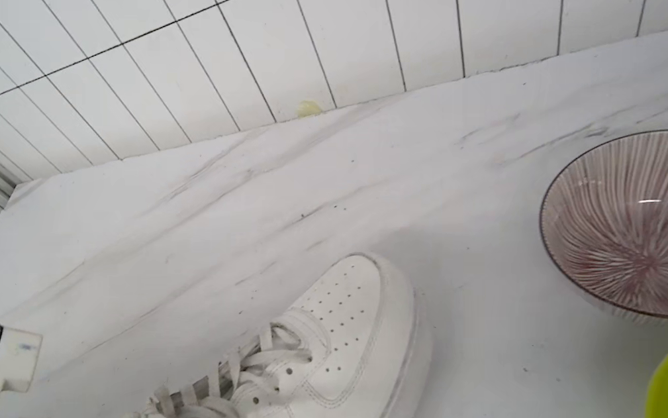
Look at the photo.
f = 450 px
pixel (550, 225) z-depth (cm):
30.7
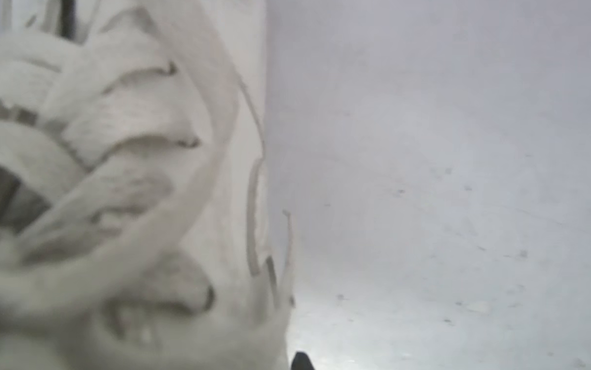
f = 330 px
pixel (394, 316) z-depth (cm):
15.1
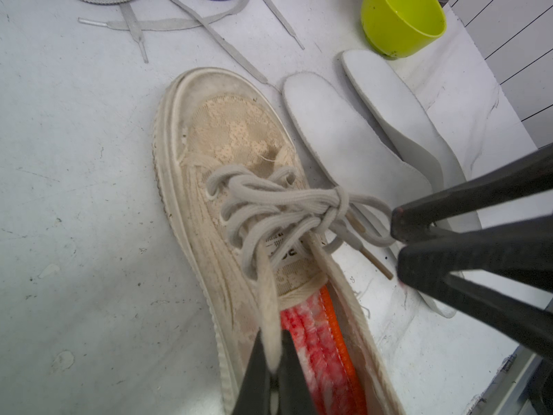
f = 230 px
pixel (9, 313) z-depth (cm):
11.5
